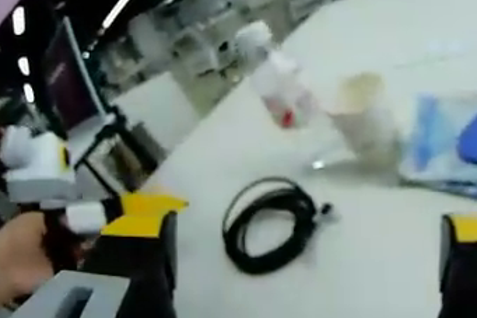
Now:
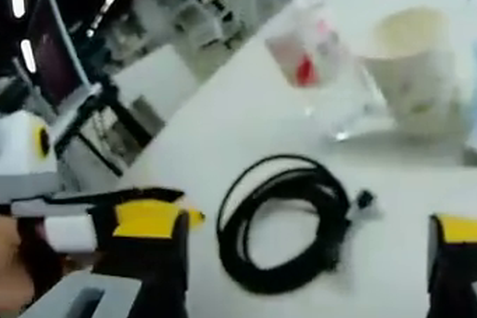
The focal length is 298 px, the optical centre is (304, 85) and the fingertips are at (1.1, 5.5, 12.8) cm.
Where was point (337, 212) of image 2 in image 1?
[307, 217]
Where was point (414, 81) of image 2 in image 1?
[360, 129]
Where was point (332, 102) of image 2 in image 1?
[309, 140]
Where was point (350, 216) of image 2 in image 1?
[315, 220]
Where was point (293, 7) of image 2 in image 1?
[276, 71]
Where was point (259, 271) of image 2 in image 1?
[252, 258]
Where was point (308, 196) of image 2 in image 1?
[289, 207]
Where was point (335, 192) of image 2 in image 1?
[307, 204]
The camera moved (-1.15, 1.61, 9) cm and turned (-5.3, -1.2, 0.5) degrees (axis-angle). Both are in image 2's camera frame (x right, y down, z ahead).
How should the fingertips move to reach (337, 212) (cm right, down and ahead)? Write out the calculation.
Match in image 1: (307, 217)
Lens distortion: too large to triangulate
Estimated depth ≈ 17.8 cm
Right of the camera ≈ 2.2 cm
Down from the camera ≈ 8.1 cm
Offset = (right, down, depth) - fingertips = (2.2, 8.1, 17.8) - (1.1, 5.5, 12.8) = (1.1, 2.6, 5.0) cm
Between the fingers? no
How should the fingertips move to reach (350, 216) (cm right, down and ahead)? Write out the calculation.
Match in image 1: (315, 220)
Lens distortion: too large to triangulate
Estimated depth ≈ 17.4 cm
Right of the camera ≈ 2.9 cm
Down from the camera ≈ 8.3 cm
Offset = (right, down, depth) - fingertips = (2.9, 8.3, 17.4) - (1.1, 5.5, 12.8) = (1.8, 2.8, 4.6) cm
Between the fingers? no
